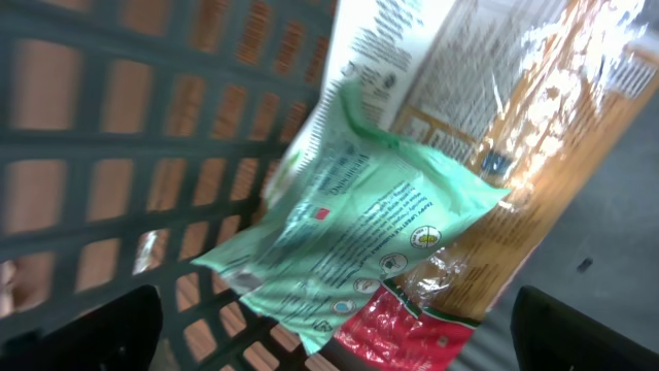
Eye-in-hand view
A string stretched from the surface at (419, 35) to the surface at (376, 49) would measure 27 millimetres.
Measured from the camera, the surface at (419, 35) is 157 millimetres away.
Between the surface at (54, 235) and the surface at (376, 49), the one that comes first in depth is the surface at (54, 235).
